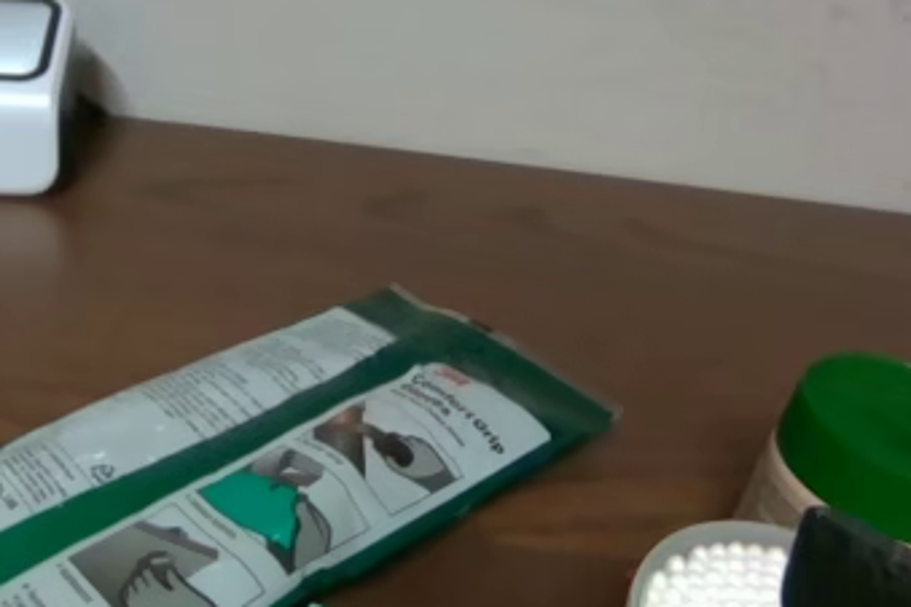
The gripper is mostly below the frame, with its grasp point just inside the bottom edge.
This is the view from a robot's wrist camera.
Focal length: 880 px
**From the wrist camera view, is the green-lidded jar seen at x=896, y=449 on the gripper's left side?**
No

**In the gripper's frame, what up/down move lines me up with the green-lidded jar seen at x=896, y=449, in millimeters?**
85 millimeters down

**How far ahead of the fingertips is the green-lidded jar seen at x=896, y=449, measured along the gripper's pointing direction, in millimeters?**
141 millimeters

